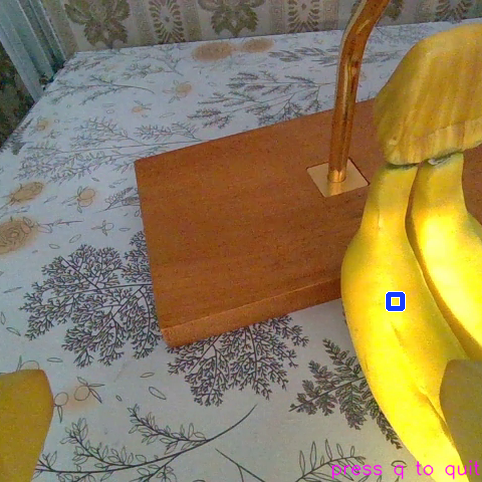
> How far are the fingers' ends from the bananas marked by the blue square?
It measures 6.9 cm.
